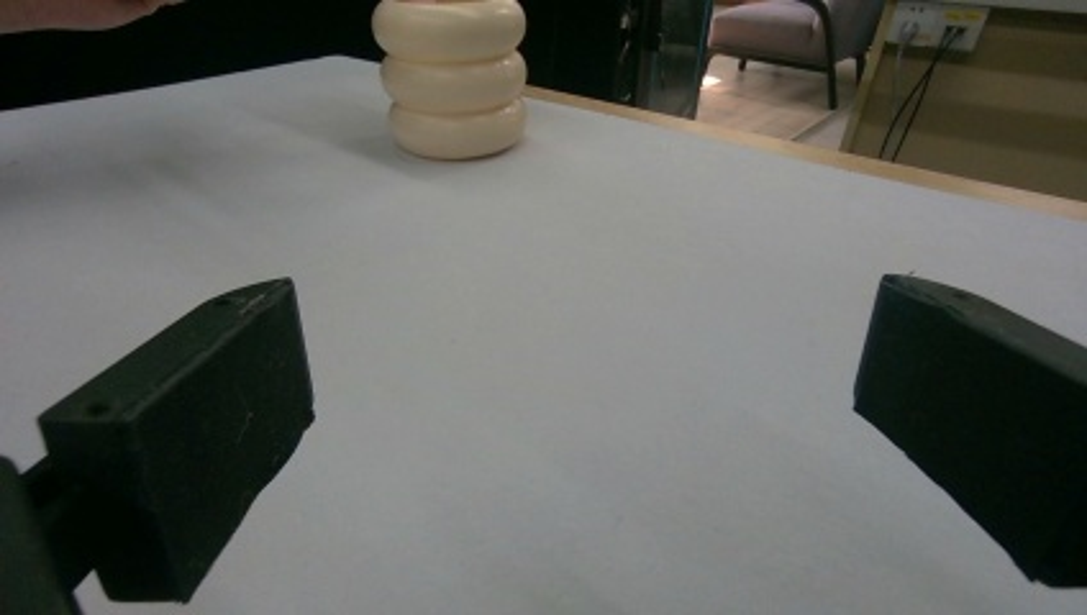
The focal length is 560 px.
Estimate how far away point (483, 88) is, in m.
0.37
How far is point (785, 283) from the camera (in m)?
0.27
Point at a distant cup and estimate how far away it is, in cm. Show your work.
Location: (452, 80)
Endpoints: (383, 80), (524, 80)
Size in pixels = 524 − 383 = 141 px
Physical size ≈ 9.6 cm
Distance = focal length × physical size / size in pixels = 560 × 9.6 / 141 = 38.1 cm
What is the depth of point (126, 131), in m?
0.45
